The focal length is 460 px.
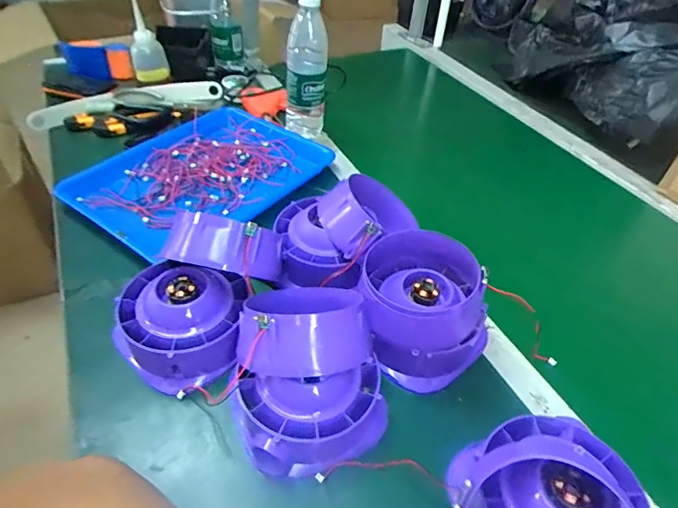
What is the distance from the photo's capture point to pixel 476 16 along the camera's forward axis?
1.25m

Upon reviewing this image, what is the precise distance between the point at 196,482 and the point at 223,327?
135mm

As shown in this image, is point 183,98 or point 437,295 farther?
point 183,98

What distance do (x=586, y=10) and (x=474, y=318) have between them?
2.349 ft

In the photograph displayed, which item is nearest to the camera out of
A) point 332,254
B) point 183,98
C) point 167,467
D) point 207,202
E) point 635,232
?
point 167,467

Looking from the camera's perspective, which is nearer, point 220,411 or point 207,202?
point 220,411

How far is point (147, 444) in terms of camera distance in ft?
1.31

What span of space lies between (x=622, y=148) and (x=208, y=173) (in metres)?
0.68

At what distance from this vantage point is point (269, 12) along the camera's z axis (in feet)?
3.91

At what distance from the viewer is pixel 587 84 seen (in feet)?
2.65

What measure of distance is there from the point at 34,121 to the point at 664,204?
0.99 meters

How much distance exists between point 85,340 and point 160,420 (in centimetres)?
13.2

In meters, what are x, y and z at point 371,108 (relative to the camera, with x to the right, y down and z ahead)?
(0.091, -0.403, 1.273)

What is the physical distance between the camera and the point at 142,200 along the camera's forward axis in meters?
0.64

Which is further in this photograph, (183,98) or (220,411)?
(183,98)

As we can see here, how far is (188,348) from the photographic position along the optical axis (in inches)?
16.93

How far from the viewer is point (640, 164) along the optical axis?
0.75m

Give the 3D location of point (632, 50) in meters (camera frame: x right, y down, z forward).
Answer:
(0.479, -0.331, 0.747)

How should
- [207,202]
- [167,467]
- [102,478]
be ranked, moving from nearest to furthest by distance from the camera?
[102,478] → [167,467] → [207,202]

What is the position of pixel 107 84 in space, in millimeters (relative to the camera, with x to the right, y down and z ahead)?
(-460, -338, 912)

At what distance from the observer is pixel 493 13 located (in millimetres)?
1205

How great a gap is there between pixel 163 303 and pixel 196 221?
88mm

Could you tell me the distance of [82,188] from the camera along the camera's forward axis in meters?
0.64
